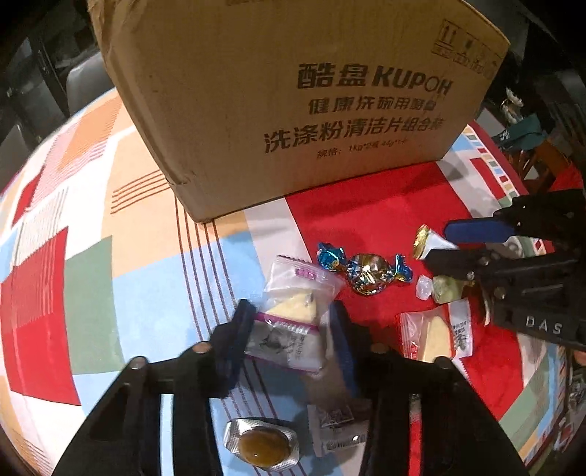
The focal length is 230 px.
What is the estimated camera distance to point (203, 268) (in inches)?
5.34

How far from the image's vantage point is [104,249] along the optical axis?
0.453ft

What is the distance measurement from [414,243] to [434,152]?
0.310ft

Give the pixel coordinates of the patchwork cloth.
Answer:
(84,293)

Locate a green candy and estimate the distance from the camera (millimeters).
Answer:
(445, 289), 123 millimeters

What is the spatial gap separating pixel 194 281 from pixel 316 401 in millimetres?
104

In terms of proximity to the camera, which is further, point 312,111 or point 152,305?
point 152,305

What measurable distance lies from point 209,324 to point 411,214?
0.163 meters

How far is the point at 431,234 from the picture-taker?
0.135 metres

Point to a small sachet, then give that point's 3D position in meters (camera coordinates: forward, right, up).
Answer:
[337, 425], at (0.089, 0.025, -0.092)

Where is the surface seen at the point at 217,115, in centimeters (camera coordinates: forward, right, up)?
(7.5, -2.9, 5.4)

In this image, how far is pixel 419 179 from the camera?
16.9cm

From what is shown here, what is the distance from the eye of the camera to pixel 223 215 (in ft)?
0.490

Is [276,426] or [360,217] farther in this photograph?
[360,217]

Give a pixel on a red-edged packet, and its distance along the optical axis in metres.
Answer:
[434,331], 0.113 metres

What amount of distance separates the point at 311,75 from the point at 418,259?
0.133 meters

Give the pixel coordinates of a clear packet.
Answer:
(293, 319)

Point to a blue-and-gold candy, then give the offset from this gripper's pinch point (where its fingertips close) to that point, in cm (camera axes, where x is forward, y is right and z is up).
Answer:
(364, 273), offset (-0.8, 4.3, 2.1)

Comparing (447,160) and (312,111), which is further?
(447,160)

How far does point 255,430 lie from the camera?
0.094 m

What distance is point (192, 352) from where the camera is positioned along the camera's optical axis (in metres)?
0.072

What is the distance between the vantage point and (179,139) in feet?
0.256

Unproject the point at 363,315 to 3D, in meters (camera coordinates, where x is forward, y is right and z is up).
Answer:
(0.127, 0.044, -0.040)
